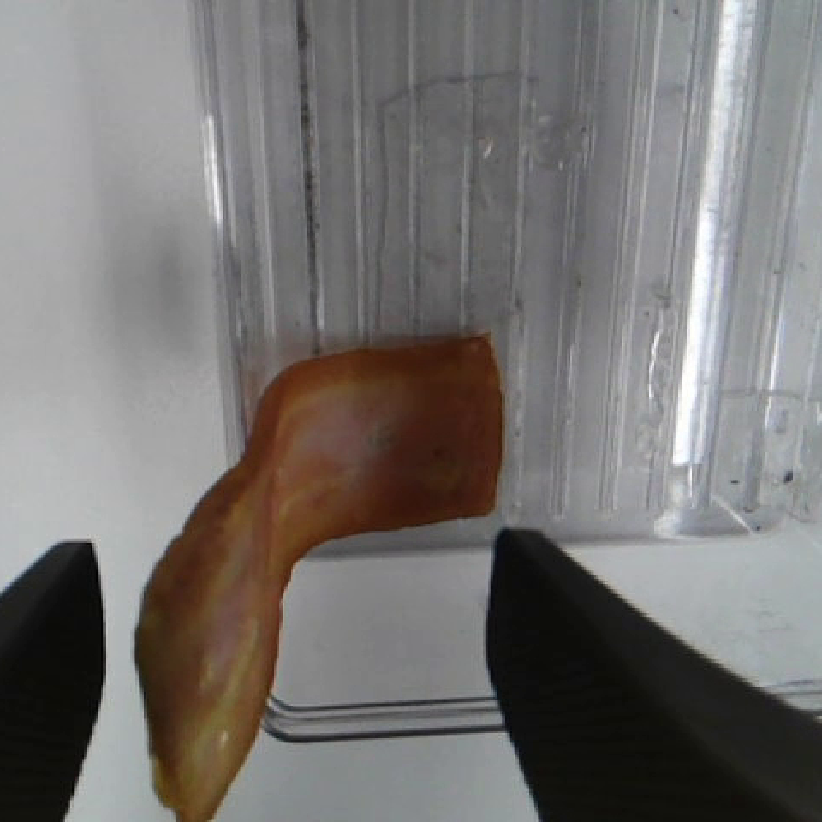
If the hand keeps moving straight where it points, how far until the fingertips are level with the strip near [336, 471]? Roughly is fine.
Answer:
0.06 m
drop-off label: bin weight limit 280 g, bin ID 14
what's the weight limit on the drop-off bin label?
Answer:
280 g
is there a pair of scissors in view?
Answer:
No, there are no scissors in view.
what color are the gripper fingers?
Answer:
black
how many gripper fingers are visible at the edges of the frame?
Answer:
There are two gripper fingers visible.
The gripper needs to line up with the strip near [336, 471]; what side-to-side move does that take? Roughly is fine.
Answer:
0.01 m to the right
